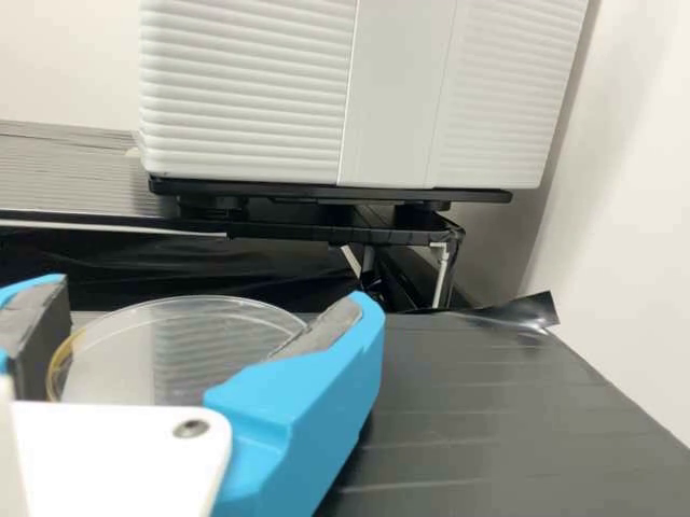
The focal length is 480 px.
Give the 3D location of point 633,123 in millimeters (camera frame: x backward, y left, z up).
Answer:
(-360, -213, 99)

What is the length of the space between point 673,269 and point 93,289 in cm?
63.9

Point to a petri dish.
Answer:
(182, 345)

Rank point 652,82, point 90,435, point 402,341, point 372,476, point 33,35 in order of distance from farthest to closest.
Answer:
point 33,35, point 652,82, point 402,341, point 372,476, point 90,435

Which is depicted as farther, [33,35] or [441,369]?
[33,35]

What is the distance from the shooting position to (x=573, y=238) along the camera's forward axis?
418 mm

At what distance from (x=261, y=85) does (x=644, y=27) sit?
0.277m

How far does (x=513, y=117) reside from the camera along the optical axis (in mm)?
382

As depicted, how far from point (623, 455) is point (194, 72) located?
0.290 meters

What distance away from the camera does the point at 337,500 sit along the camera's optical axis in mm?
126

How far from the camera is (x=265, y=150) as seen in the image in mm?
330

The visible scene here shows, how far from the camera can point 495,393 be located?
0.596ft

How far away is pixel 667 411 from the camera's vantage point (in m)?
0.337

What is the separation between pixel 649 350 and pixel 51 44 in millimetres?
984

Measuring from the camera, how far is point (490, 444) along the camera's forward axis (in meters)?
0.154

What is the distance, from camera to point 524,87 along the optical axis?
375 millimetres

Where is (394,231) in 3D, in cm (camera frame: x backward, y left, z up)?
(-41.6, -4.3, 2.3)

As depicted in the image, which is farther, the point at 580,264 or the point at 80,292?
the point at 80,292
